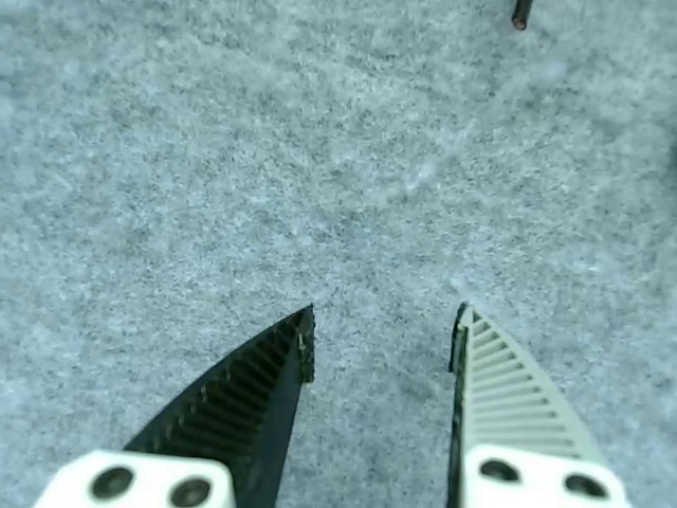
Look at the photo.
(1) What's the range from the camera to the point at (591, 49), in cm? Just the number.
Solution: 13.2
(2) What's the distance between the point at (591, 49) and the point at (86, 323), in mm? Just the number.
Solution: 166
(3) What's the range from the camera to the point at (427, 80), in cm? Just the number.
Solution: 13.4
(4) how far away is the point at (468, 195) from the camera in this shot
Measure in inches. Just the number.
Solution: 5.5
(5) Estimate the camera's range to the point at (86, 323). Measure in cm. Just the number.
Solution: 14.5
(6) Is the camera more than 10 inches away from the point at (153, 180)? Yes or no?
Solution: no
